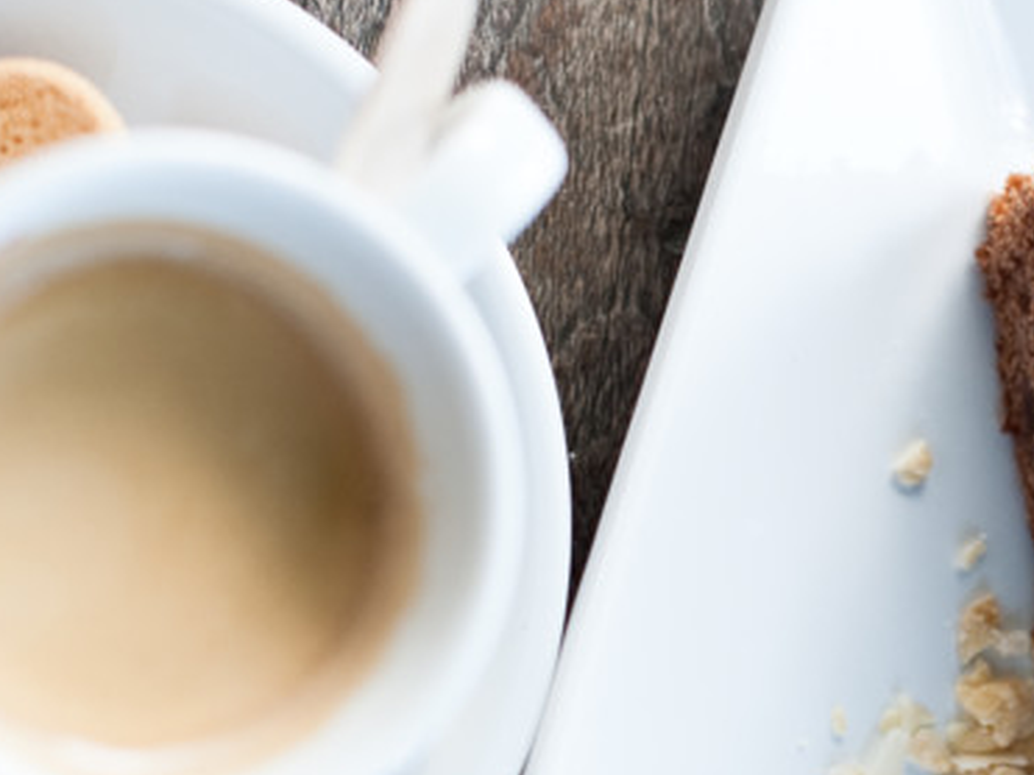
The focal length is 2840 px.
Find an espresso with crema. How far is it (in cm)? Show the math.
Pixel: (149, 503)
Edges: (4, 274), (299, 737)
Apparent size = √((299 - 4)² + (737 - 274)²) = 549 px
True size ≈ 5.7 cm
Depth = focal length · true size / apparent size = 2840 · 5.7 / 549 = 29.5 cm
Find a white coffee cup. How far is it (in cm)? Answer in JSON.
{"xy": [380, 324], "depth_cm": 28.8}
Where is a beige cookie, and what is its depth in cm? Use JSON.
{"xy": [1, 121], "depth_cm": 30.3}
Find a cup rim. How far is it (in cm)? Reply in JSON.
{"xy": [271, 213], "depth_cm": 28.1}
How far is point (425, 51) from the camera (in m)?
0.277
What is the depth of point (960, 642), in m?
0.381
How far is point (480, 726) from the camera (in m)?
0.327
